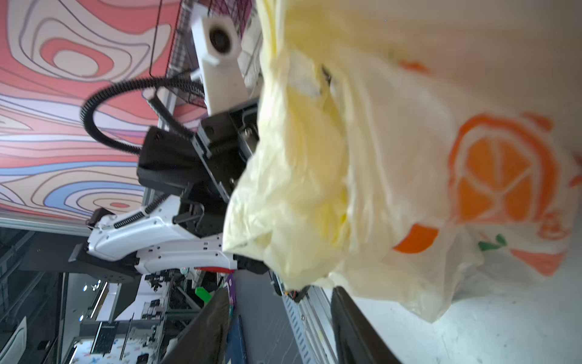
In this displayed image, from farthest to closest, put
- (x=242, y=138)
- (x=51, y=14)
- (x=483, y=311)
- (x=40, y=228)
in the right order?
(x=40, y=228) → (x=51, y=14) → (x=483, y=311) → (x=242, y=138)

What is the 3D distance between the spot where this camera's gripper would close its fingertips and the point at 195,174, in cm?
17.5

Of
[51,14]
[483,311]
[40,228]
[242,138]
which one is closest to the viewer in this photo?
[242,138]

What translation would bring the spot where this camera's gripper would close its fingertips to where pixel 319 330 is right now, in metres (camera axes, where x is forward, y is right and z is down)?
(0.290, 0.077, 0.213)

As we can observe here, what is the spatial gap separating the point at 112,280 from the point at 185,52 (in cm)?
49.6

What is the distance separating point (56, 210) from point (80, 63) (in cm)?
41.2

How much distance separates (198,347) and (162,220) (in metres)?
0.277

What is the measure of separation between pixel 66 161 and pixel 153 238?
0.482 metres

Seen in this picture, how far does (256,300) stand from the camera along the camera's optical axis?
0.626 meters

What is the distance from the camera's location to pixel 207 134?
0.160m

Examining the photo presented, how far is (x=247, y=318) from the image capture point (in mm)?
649

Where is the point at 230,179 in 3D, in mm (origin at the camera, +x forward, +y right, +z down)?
(179, -43, -2)

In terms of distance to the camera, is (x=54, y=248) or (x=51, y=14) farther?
(x=54, y=248)

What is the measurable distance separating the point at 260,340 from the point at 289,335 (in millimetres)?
148

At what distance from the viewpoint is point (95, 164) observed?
0.587 meters

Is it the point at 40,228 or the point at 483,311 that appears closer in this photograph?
the point at 483,311

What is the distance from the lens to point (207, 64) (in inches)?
7.06

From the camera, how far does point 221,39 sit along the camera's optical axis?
177 millimetres

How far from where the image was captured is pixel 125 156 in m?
0.599

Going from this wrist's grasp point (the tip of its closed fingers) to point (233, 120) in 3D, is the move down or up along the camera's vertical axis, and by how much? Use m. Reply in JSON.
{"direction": "up", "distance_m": 0.099}

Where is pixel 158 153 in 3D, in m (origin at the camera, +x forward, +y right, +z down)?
(0.213, -0.126, -0.027)

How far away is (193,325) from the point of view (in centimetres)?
6.9

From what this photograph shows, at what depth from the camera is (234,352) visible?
624 millimetres

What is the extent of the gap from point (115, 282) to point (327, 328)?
1.284 ft

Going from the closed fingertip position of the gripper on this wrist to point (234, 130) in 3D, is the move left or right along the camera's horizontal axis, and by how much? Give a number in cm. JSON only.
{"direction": "left", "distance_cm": 3.7}

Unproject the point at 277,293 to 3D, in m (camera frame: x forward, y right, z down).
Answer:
(0.522, -0.004, 0.269)

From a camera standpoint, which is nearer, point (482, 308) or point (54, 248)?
point (482, 308)
